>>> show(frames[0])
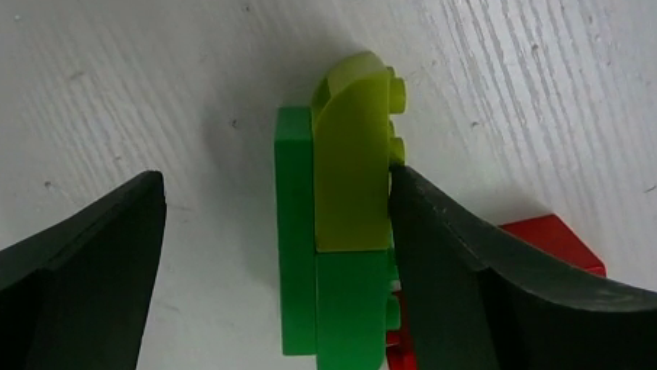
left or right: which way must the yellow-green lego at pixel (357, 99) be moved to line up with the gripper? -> Left.
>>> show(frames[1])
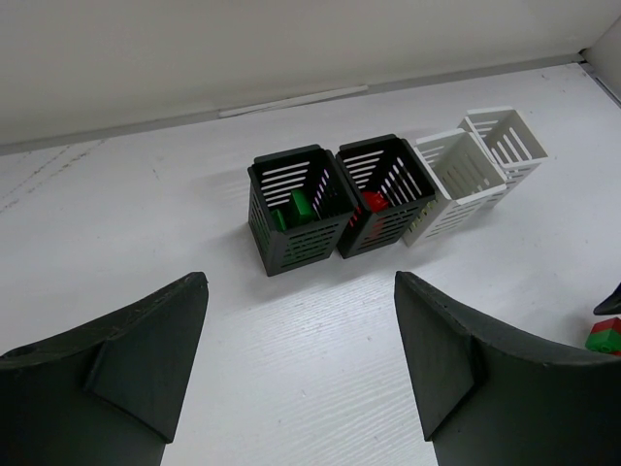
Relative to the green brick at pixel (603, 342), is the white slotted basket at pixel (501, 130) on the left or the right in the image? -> Left.
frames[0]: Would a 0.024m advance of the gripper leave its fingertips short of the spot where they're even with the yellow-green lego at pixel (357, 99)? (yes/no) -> No.
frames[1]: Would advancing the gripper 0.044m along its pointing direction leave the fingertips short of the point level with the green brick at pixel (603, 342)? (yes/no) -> Yes.
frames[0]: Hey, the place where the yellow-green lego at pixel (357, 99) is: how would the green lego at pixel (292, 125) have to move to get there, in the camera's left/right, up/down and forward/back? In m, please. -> 0.016m right; 0.007m up; 0.015m back.
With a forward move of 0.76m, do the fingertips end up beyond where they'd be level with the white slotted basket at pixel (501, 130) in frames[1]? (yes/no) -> Yes.
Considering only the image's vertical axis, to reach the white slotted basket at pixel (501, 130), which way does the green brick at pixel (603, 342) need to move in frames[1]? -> Up.
